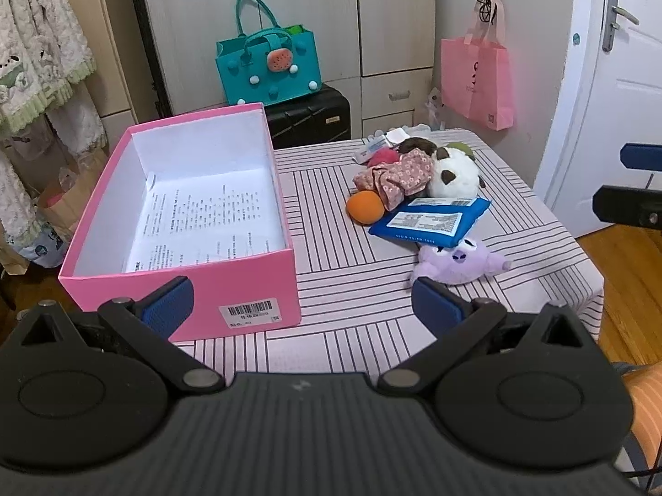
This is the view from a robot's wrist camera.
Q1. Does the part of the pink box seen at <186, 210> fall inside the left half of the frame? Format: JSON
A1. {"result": "yes"}

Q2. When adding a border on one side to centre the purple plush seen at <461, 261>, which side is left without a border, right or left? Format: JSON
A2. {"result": "left"}

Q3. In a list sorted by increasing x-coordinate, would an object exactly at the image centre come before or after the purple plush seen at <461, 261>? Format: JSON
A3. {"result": "before"}

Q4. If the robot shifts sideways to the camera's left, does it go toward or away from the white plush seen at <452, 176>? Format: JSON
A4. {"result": "away from"}

